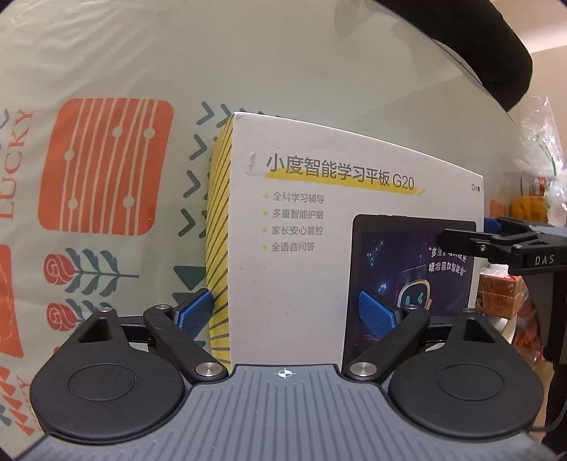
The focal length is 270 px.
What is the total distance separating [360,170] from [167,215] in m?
0.13

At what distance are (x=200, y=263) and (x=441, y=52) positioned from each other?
460mm

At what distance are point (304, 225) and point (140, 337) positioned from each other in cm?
9.4

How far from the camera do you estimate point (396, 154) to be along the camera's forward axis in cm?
16.0

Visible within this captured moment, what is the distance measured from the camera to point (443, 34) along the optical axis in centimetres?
33.0

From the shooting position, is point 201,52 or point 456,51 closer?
point 201,52

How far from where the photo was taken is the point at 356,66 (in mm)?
234

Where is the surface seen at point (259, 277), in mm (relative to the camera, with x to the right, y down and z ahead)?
(-13, 24, 127)

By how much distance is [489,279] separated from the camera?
0.30 metres

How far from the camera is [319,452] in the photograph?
35 millimetres

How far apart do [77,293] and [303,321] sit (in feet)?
0.55

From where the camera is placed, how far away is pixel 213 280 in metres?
0.15

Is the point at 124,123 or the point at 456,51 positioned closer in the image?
the point at 124,123

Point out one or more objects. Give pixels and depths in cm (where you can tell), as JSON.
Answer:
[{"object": "plastic bag", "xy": [532, 156]}, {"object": "large white tablet box", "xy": [319, 227], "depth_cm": 13.9}]

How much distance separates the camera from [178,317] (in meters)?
0.10

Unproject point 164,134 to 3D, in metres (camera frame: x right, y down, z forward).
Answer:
(-0.089, -0.068, 0.169)

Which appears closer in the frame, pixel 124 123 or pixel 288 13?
pixel 124 123

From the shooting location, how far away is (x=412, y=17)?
313 mm
